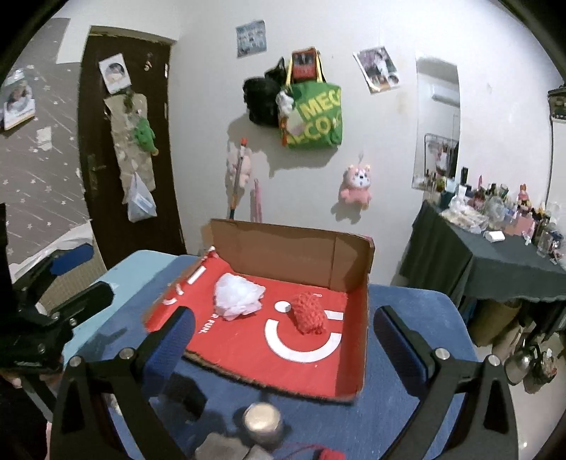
camera to the puff seen at 238,295 distance pls
Use millimeters. Just the number.
369

Say whether pixel 400,308 sits closer to the lens than pixel 261,279 does.
Yes.

Report the depth value at pixel 316,147. Use millimeters. Just the number.
1085

I'm wondering how far pixel 405,130 is from pixel 415,254. Use millimeters. Just the number.
741

Give me the range from the camera to pixel 305,127. Use millimeters. Just the number.
992

How far is pixel 261,279 from the puff seen at 238,295? Use millimeters. Just the number.
135

